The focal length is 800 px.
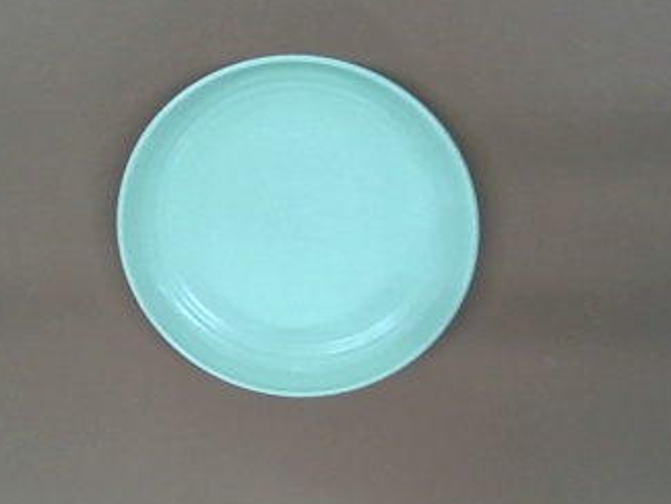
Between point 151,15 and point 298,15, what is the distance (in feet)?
0.253

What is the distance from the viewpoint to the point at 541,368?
492 mm

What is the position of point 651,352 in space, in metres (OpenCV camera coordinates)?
(0.191, 0.061, 0.485)

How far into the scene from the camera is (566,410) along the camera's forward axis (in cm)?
50.1

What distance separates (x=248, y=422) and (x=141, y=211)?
0.516 feet

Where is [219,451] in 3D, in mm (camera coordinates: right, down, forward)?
(-77, 133, 522)

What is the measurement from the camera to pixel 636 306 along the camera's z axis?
47.5 centimetres

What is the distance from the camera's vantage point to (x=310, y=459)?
52.2 cm

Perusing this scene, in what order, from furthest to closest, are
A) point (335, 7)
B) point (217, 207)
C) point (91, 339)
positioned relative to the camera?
point (91, 339), point (217, 207), point (335, 7)

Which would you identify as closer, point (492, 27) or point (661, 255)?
point (492, 27)

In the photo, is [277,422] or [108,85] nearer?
[108,85]

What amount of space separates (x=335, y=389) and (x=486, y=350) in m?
0.096

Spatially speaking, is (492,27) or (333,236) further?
(333,236)

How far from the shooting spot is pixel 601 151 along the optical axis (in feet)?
1.454

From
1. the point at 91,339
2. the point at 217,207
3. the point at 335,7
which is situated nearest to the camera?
the point at 335,7

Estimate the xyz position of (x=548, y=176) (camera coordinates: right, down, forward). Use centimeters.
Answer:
(11.7, -4.1, 44.9)

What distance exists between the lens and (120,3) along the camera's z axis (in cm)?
42.3

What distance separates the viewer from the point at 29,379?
507 mm

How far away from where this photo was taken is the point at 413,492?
0.528 m

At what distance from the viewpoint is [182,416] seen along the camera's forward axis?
1.683ft

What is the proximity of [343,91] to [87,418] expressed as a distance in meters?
0.272

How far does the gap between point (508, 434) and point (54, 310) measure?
11.70 inches

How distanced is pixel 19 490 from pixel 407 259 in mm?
317
